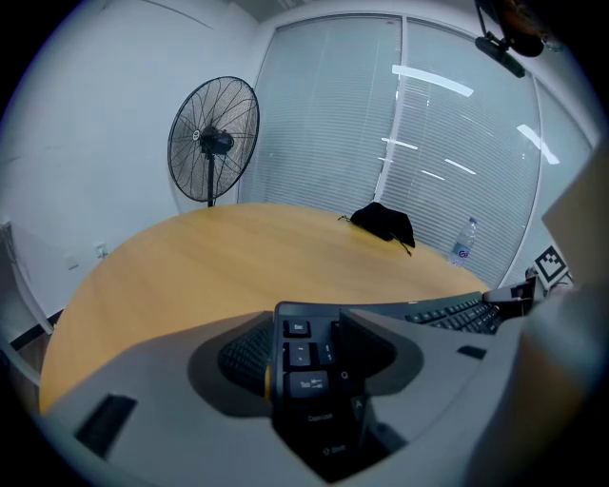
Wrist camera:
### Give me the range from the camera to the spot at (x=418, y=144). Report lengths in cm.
I'd say 54.4 cm.

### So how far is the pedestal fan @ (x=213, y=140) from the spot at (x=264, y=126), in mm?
Roughly 400 mm in a straight line.

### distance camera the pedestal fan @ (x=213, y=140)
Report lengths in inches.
Close to 24.1 in.

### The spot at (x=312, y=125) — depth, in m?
Approximately 0.720 m.

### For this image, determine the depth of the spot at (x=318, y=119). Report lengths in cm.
69.6 cm or so.

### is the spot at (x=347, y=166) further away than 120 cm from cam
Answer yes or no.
no

